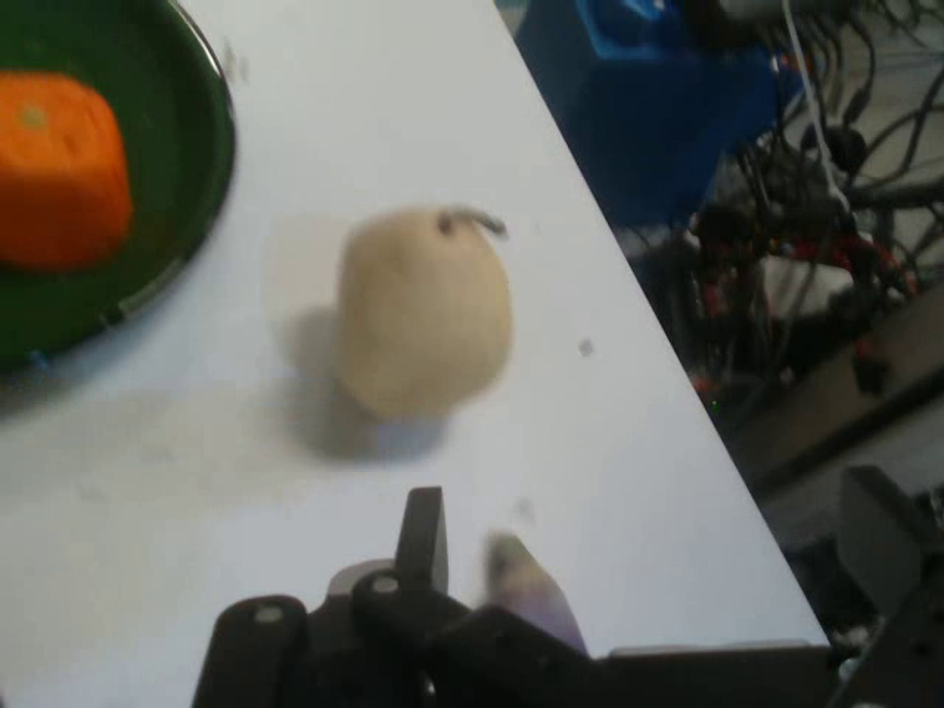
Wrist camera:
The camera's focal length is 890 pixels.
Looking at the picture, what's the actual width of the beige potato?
6.3 centimeters
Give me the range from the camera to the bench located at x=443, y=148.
44.1 centimeters
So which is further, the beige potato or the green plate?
the green plate
